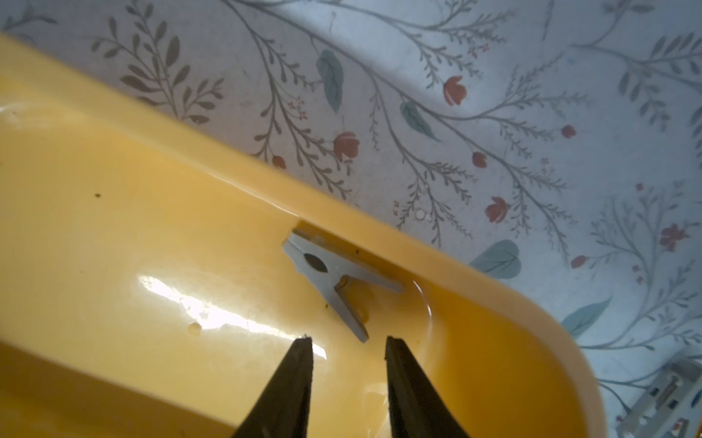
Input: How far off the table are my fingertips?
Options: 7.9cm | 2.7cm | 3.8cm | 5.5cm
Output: 2.7cm
